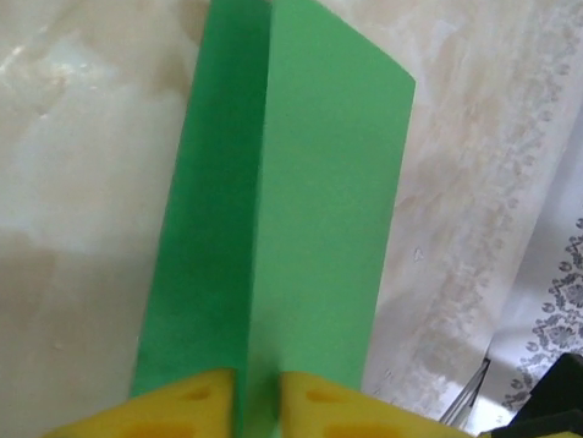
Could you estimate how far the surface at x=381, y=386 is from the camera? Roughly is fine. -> Looks like 260 mm.
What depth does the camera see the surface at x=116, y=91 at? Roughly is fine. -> Around 71 mm.
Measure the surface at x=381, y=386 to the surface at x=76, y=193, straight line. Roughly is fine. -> They're about 226 mm apart.
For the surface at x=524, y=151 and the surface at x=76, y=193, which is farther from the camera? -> The surface at x=524, y=151 lies farther out.
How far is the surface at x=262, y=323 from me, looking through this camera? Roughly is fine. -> About 99 mm.
